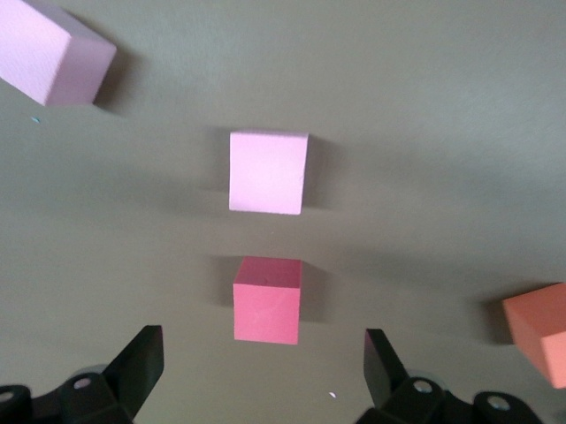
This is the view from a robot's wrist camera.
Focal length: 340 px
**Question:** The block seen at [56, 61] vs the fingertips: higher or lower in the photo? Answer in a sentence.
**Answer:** The block seen at [56, 61] is higher in the photo.

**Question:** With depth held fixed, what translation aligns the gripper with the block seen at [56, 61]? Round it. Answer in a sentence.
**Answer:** The planar move that aligns the end effector with the block seen at [56, 61] is 0.16 m left and 0.17 m up.

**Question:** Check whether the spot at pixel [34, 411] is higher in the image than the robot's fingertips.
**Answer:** No.

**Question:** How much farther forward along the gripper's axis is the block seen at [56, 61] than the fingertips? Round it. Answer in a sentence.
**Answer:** The block seen at [56, 61] lies ahead of the gripper tips, along the gripper axis, by 0.10 m.

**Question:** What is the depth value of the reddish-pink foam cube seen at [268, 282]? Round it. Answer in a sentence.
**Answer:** The image puts the reddish-pink foam cube seen at [268, 282] at a depth of 0.31 m.

